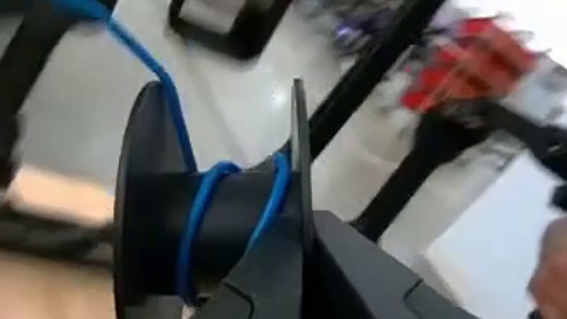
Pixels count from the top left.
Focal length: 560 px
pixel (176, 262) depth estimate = 0.123 meters
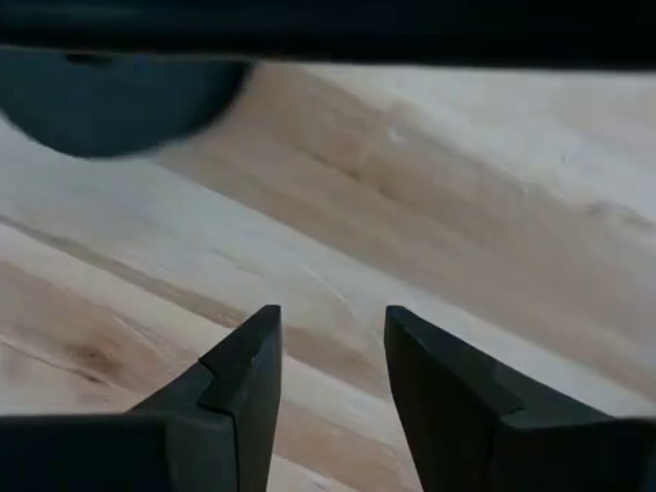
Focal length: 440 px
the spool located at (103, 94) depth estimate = 0.092 meters
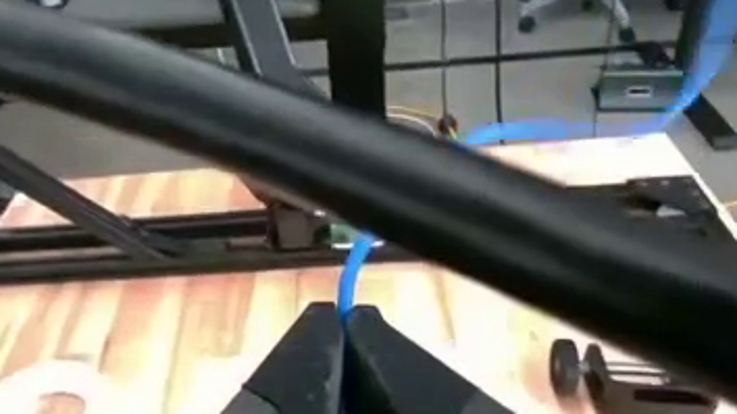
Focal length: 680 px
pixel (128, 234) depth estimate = 0.613 meters
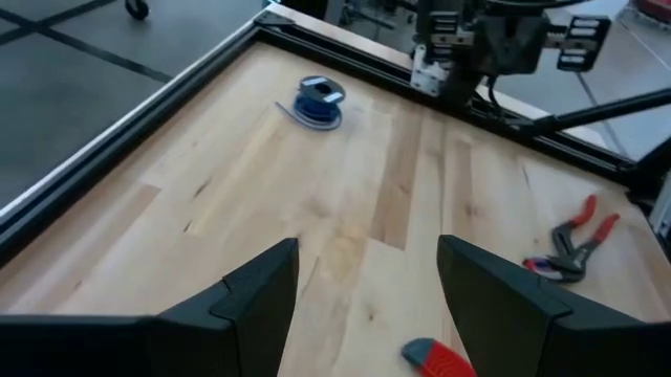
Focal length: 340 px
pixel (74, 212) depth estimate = 0.308 meters
